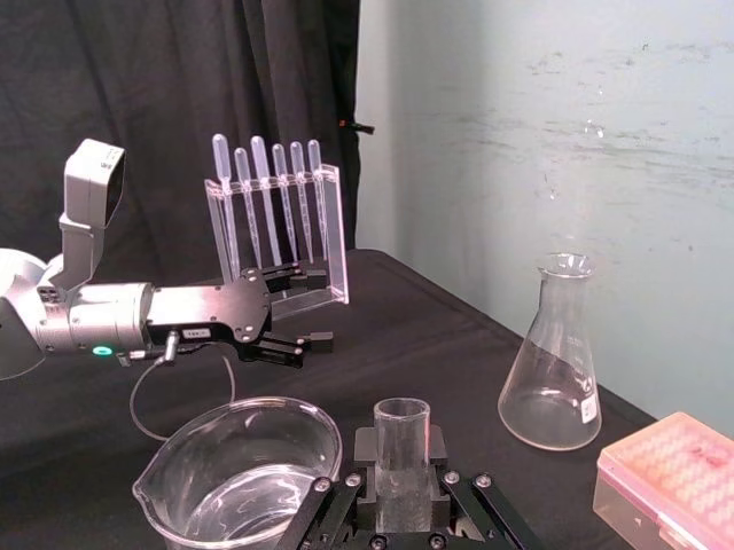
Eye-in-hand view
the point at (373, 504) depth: 144 millimetres
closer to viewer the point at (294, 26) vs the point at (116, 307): the point at (116, 307)
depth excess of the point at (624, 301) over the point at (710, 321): 119 millimetres
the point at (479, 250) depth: 1048 millimetres
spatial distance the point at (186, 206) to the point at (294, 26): 553 millimetres
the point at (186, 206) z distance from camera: 1166 millimetres
